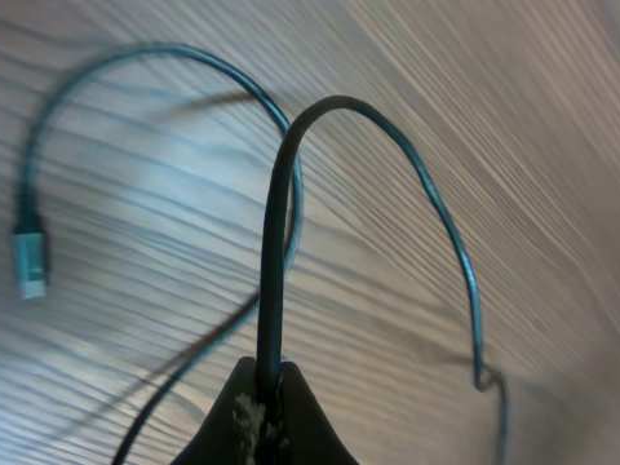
What's the distance to the spot at (21, 98) from the camera position in cm? A rough figure will do.

16

How far is the spot at (57, 406) from me, looking through this camera in cm? A rough figure will do.

18

So how far away from us is the spot at (492, 320) in this picture in cm? A rough figure will do.

33

